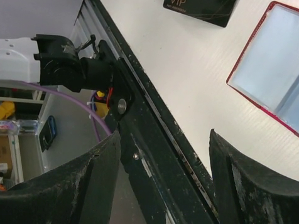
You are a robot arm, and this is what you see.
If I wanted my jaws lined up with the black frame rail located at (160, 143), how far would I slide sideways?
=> 0.6 inches to the left
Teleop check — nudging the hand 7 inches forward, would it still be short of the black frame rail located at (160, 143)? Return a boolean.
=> false
